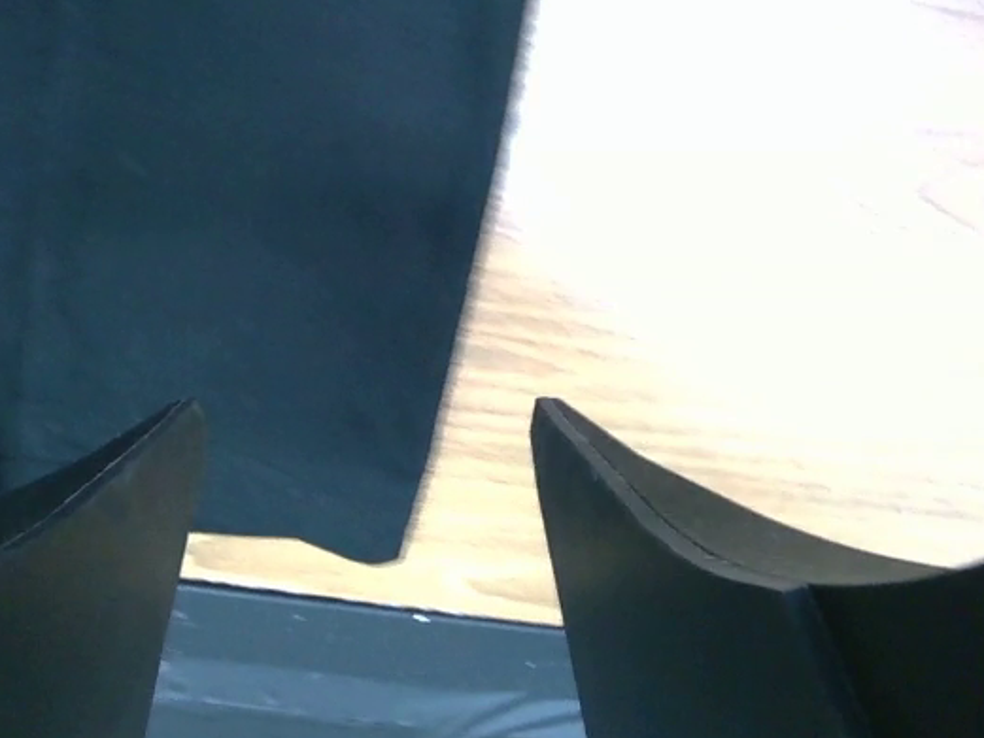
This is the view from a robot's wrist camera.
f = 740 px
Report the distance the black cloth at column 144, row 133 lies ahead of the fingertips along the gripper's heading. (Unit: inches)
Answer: About 3.7 inches
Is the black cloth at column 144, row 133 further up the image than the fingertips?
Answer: Yes
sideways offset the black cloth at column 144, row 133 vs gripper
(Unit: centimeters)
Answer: 6.3 centimeters left
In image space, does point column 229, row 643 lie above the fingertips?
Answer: No
